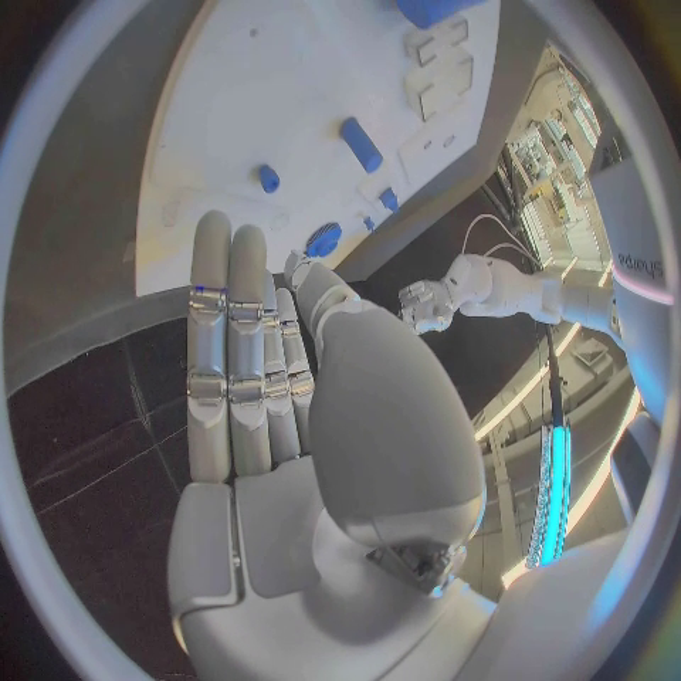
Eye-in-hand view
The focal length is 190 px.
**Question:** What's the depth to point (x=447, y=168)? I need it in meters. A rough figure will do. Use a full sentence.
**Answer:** Point (x=447, y=168) is at a depth of 0.28 meters.

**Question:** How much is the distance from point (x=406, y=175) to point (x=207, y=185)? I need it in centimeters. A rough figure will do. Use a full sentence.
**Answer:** The segment joining point (x=406, y=175) and point (x=207, y=185) has a length of 27 centimeters.

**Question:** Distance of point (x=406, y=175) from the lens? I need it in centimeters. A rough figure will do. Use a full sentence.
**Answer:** The z-distance from the camera to point (x=406, y=175) is 24 centimeters.

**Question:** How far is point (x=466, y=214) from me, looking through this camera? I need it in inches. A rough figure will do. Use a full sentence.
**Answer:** The range from the camera to point (x=466, y=214) is 23 inches.

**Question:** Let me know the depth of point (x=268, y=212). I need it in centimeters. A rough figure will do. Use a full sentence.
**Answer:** Point (x=268, y=212) is at a depth of 17 centimeters.

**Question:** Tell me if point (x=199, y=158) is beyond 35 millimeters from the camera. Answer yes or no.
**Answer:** yes

